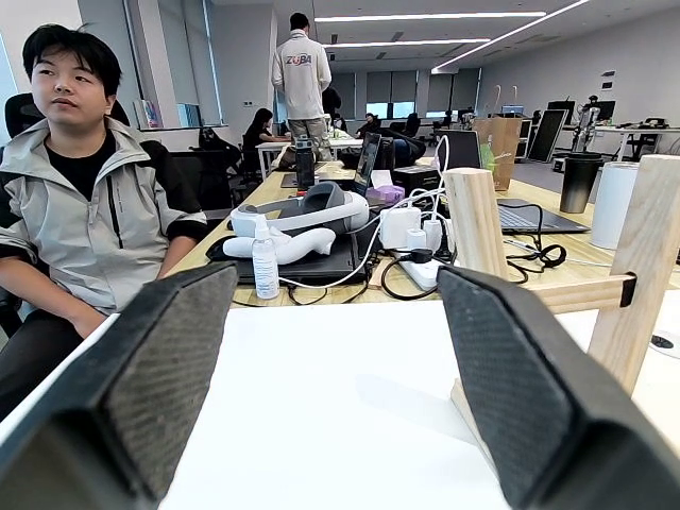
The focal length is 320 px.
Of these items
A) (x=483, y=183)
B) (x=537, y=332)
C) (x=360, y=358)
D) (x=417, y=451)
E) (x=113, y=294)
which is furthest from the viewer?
(x=113, y=294)

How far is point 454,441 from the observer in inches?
11.24

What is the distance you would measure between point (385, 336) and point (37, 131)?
96.2 cm

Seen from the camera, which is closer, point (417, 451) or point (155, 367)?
point (155, 367)

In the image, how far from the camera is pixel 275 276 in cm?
52.3

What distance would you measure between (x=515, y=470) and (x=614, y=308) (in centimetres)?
29.1

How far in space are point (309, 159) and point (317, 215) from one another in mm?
704

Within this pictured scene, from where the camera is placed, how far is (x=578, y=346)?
5.6cm

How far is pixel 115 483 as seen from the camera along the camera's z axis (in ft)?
0.175

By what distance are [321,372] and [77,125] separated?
860mm

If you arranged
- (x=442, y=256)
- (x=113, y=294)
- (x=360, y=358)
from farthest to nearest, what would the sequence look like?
(x=113, y=294) > (x=442, y=256) > (x=360, y=358)

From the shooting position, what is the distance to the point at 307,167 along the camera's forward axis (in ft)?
4.221

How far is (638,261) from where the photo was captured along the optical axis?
258 millimetres

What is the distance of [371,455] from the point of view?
0.908 ft

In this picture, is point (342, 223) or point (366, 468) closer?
point (366, 468)

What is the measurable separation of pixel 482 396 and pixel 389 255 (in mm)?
616

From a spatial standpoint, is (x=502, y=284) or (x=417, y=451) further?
(x=417, y=451)

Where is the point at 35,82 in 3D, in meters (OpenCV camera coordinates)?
(-0.684, -0.410, 0.710)

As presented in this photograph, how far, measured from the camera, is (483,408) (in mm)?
72

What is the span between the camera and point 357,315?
1.587 feet

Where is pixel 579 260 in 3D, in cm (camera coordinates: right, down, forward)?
(47.3, -0.6, 63.3)

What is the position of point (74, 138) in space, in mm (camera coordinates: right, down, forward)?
(-648, -308, 790)

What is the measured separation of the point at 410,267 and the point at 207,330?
21.43 inches
